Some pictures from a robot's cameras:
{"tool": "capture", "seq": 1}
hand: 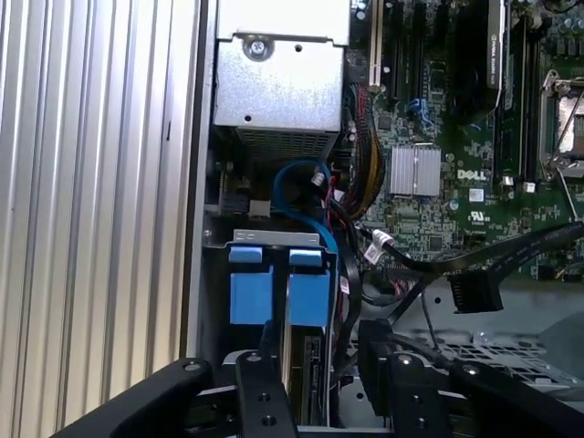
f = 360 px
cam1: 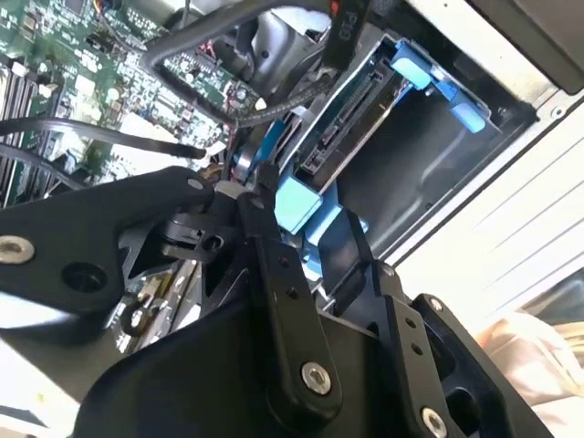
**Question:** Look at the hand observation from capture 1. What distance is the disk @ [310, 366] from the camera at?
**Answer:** approx. 0.188 m

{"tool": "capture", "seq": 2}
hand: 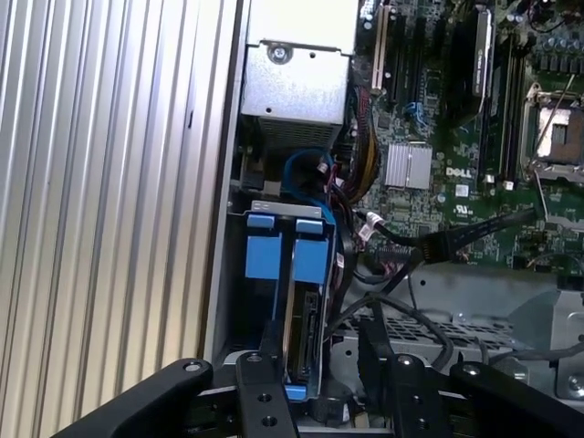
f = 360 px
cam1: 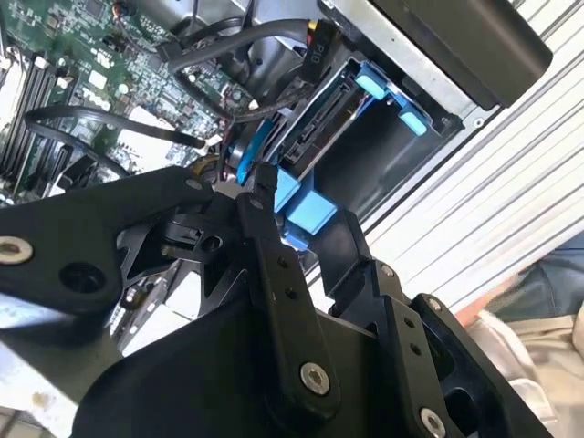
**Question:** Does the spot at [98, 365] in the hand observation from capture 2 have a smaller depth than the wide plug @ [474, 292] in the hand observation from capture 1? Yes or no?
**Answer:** no

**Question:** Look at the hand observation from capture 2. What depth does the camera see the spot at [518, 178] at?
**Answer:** approx. 0.357 m

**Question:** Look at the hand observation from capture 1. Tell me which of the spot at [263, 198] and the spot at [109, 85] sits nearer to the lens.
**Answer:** the spot at [263, 198]

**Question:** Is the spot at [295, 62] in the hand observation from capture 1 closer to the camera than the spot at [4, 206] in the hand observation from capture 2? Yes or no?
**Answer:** yes

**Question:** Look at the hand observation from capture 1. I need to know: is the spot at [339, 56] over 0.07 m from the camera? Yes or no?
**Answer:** yes

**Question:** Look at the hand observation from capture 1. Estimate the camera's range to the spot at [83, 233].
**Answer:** approx. 0.334 m

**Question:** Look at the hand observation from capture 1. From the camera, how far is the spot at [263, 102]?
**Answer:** approx. 0.176 m

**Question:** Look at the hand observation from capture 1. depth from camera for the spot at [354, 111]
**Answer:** approx. 0.248 m

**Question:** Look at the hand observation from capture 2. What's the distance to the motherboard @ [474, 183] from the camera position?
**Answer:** approx. 0.363 m

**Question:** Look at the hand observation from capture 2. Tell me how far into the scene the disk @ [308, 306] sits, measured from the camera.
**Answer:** approx. 0.230 m

